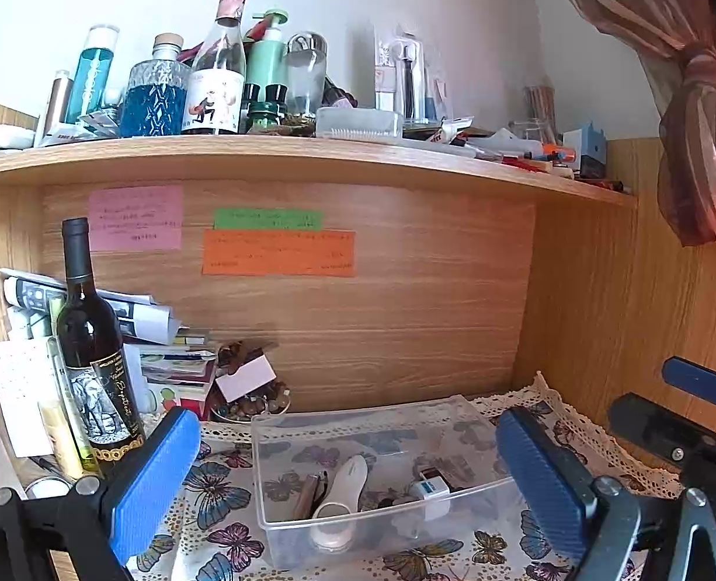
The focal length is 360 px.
From the lens, the spot at pixel (433, 151) is about 10.7in away.
The estimated depth of the spot at pixel (198, 37) from the camera is 15.1in.
The picture puts the spot at pixel (361, 167) at a depth of 12.0in.
Of the spot at pixel (525, 514) and the spot at pixel (309, 157), the more distant from the viewpoint is the spot at pixel (525, 514).
In this image, the depth of the spot at pixel (344, 142) is roughly 9.9in.
